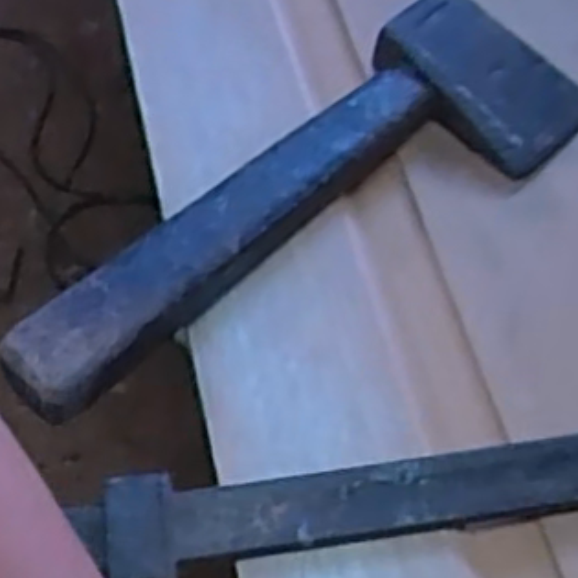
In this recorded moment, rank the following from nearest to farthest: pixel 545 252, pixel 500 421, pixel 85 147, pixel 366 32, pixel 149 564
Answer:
pixel 149 564, pixel 500 421, pixel 545 252, pixel 366 32, pixel 85 147

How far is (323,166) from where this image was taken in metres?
0.522

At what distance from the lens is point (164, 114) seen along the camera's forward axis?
56.9cm

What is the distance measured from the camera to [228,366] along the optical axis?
0.488 m

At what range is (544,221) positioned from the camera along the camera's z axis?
547mm

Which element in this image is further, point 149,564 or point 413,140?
point 413,140

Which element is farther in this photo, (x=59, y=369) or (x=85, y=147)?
(x=85, y=147)

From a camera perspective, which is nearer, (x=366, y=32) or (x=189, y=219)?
(x=189, y=219)

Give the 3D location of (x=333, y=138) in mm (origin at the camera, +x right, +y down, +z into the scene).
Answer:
(22, -76, 530)

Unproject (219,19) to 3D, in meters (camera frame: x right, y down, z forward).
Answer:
(-0.043, -0.165, 0.633)

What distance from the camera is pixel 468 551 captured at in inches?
17.62

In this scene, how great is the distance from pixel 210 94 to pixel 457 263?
0.171 metres

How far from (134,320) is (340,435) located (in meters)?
0.105

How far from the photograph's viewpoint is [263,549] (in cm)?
43.5

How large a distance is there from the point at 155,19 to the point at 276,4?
0.251ft

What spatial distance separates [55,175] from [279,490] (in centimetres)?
112.9

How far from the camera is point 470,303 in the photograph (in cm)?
52.5

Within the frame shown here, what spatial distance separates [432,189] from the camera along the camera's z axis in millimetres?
555

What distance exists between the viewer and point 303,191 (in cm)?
51.4

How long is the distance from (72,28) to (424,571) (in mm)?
1429

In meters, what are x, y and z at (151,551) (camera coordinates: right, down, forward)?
(-0.057, 0.108, 0.426)

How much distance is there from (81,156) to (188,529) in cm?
116.7

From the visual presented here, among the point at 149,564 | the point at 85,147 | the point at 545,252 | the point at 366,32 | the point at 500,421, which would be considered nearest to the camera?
the point at 149,564
